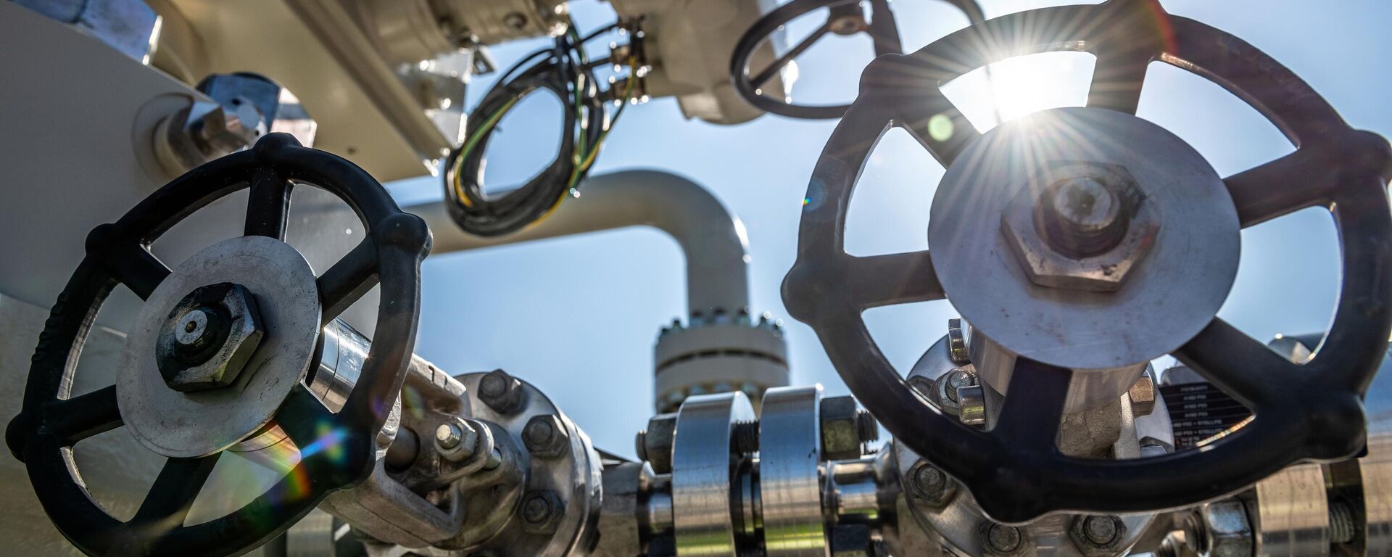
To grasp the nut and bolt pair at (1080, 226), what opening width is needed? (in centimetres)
7.5
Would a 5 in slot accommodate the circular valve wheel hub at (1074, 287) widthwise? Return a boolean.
False
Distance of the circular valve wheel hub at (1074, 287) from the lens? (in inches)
36.9
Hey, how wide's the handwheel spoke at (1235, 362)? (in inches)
1.4
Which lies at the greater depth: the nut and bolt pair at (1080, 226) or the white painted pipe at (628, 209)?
white painted pipe
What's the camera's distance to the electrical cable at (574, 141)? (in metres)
1.961
